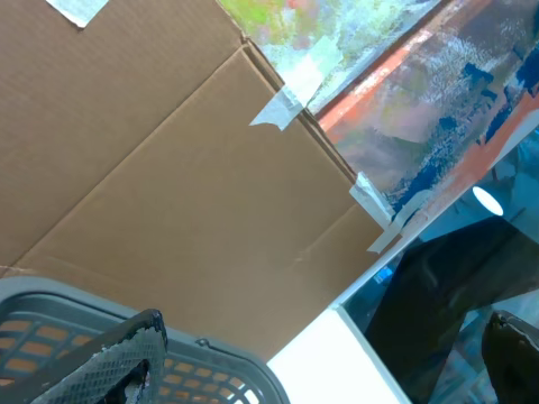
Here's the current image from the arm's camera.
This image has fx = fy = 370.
Based on this wrist cam shot, is the grey basket located at column 32, row 318 left of where the TCP is now? Write 1 for yes and 0 for no.
1

Would a 4 inches advance of the TCP along its approach vector fall short of the grey basket located at column 32, row 318? Write 1 for yes and 0 for no.
1

